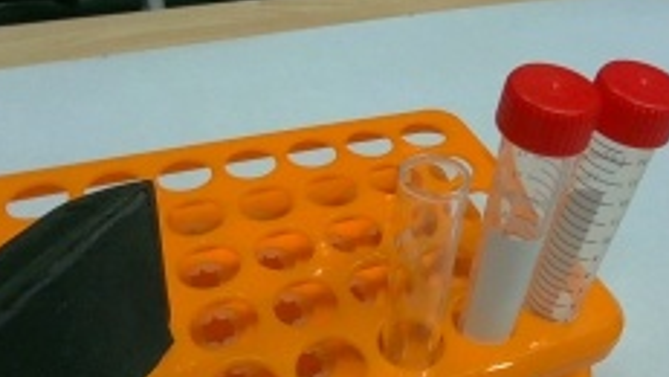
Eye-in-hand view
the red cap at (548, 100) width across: 2.0 cm
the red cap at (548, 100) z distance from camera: 12.8 cm
